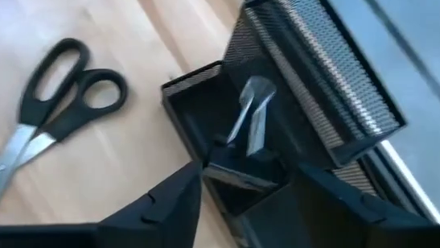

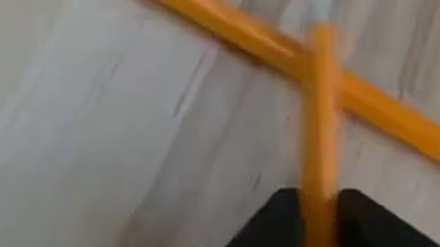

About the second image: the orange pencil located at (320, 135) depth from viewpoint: 12 centimetres
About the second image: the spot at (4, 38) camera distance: 12 centimetres
